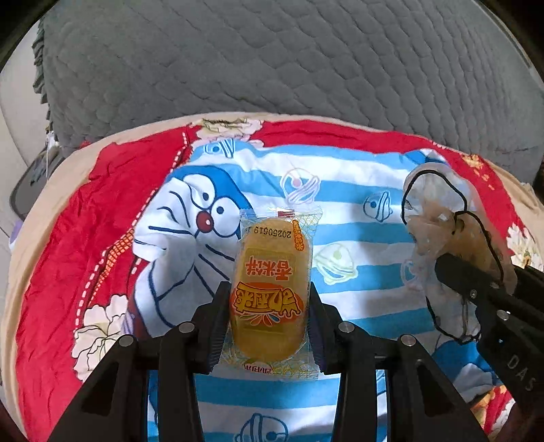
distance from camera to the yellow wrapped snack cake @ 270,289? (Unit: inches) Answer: 3.9 in
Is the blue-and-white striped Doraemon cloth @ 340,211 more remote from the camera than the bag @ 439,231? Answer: yes
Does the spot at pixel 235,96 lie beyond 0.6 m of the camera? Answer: no
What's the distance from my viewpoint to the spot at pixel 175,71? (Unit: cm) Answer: 27.5 cm
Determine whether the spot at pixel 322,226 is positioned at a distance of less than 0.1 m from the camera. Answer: no
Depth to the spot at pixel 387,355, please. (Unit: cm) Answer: 6.2 cm
